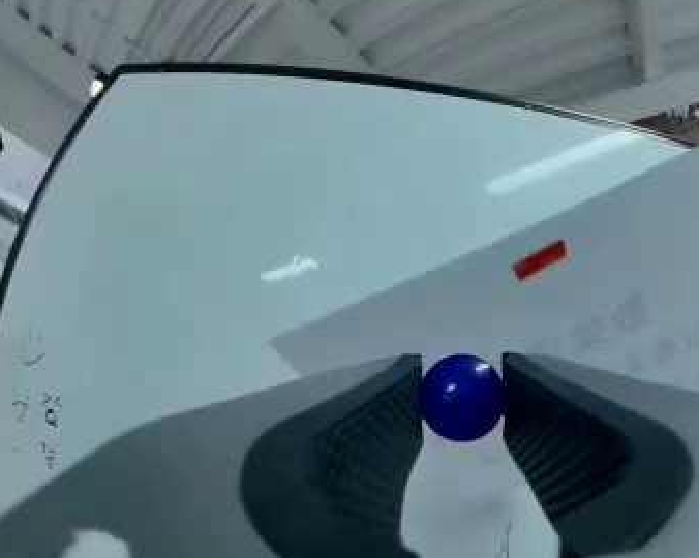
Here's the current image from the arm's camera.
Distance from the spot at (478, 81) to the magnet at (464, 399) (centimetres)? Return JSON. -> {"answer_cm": 190.4}
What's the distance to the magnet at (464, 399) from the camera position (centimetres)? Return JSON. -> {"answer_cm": 9.5}
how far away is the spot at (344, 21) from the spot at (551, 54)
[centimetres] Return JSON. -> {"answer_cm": 115.1}
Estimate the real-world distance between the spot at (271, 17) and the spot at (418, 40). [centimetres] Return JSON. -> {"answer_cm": 75.3}
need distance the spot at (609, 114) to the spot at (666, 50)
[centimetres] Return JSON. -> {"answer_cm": 60.2}
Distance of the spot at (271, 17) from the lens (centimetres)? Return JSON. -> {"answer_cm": 120.8}
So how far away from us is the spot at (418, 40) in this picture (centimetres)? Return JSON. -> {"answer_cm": 129.1}
